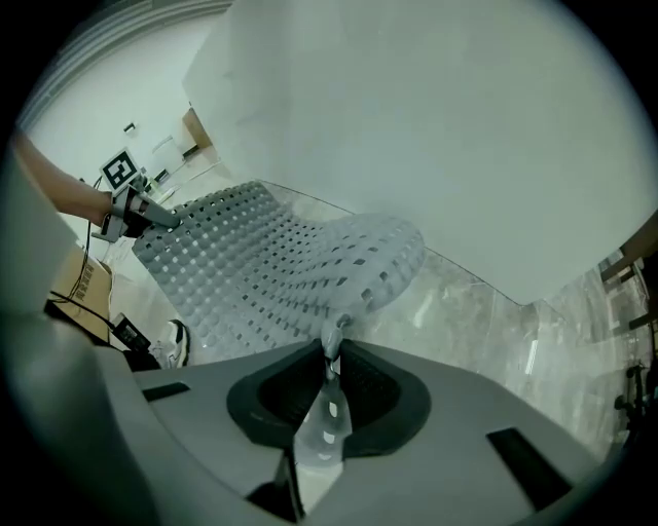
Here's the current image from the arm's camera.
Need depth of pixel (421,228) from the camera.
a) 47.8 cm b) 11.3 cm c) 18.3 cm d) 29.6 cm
d)
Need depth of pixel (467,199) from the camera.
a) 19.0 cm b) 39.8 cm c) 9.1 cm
a)
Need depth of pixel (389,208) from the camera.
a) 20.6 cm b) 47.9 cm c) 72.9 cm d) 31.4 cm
d)
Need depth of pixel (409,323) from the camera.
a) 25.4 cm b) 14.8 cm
a)
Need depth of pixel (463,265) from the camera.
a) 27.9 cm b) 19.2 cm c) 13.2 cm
a)
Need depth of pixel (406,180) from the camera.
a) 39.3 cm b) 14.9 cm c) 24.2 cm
c)
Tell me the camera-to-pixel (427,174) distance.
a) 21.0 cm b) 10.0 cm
a)
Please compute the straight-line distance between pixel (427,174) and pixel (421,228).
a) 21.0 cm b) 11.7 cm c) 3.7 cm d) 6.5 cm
b)
